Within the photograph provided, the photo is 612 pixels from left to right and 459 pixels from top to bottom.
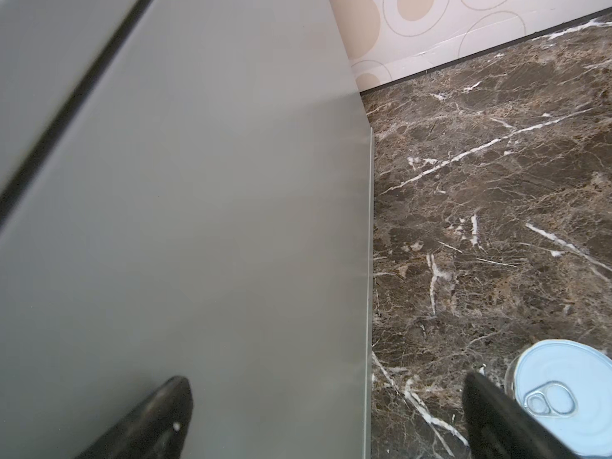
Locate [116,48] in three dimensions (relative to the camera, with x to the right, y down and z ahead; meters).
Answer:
(-0.062, -0.056, 0.097)

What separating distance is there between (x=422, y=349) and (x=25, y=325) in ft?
1.062

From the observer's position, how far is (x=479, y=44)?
0.469m

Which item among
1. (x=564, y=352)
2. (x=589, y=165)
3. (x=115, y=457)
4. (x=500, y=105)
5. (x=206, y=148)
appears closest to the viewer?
(x=115, y=457)

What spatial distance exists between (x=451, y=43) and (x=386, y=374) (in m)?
0.522

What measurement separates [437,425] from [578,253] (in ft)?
0.735

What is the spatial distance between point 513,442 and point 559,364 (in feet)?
0.686

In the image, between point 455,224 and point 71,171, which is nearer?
point 71,171

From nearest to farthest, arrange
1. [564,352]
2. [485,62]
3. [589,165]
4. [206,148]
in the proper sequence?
[206,148] < [564,352] < [589,165] < [485,62]

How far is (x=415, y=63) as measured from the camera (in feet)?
1.680

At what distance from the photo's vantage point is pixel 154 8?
11.1 cm

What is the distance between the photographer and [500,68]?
0.421 m

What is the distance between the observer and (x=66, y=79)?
0.273 ft

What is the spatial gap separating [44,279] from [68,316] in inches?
0.42

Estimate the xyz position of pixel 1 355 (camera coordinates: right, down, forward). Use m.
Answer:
(-0.067, 0.026, 0.067)

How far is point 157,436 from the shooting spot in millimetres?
81

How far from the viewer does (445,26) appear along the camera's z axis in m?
0.462

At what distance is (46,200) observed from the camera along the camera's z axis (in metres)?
0.077

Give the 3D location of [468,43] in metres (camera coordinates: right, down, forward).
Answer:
(0.287, -0.306, 0.473)

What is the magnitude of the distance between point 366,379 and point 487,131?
35.5 cm

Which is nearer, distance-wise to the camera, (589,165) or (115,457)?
(115,457)

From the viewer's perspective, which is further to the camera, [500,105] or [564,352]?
[500,105]

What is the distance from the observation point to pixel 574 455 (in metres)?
0.056
